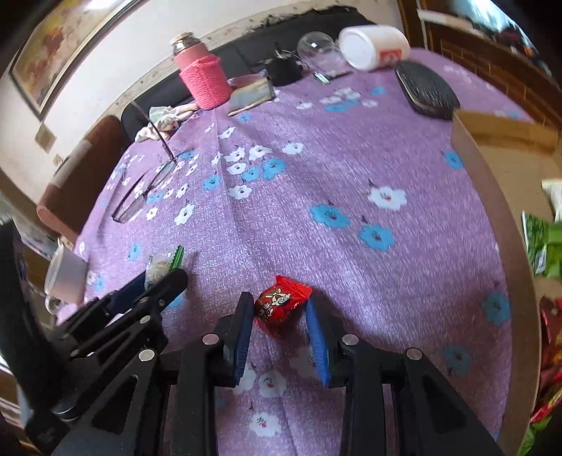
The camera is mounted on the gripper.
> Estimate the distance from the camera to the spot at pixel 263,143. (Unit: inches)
8.5 inches
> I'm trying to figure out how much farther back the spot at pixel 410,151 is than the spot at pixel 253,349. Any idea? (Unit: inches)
1.1 inches
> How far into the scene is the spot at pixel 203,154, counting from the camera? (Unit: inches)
10.3 inches
